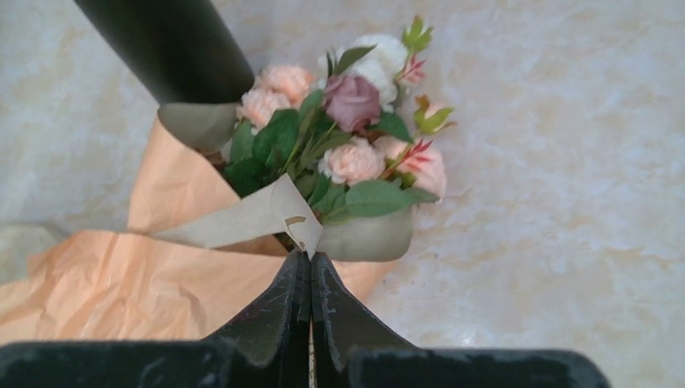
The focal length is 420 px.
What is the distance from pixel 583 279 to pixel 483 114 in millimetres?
175

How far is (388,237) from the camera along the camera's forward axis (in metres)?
0.38

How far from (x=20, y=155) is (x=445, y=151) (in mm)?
454

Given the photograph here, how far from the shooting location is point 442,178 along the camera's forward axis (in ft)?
1.18

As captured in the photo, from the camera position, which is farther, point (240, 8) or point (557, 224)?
point (240, 8)

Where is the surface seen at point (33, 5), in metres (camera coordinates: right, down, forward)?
(-0.383, -0.234, 0.499)

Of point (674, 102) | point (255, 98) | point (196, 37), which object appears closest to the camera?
point (196, 37)

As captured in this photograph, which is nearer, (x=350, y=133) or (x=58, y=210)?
(x=350, y=133)

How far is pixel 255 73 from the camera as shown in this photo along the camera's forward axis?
1.477 ft

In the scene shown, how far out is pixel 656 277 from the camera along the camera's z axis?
367 mm

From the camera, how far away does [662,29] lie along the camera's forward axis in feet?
1.43

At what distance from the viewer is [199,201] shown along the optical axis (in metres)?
0.33

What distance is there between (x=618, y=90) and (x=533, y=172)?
4.78 inches

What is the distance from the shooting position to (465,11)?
457 millimetres

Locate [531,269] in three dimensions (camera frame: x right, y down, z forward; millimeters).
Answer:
(165, 66, 375)

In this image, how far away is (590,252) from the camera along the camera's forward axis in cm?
37.6

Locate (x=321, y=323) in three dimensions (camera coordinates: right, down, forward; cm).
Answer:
(-0.4, 2.6, 8.5)

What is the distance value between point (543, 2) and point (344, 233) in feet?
1.07

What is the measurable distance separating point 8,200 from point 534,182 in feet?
1.75

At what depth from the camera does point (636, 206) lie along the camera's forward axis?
15.18 inches

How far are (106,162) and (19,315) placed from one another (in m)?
0.17

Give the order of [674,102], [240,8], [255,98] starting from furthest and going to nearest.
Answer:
[240,8], [674,102], [255,98]

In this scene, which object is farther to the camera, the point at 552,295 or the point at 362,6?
the point at 362,6
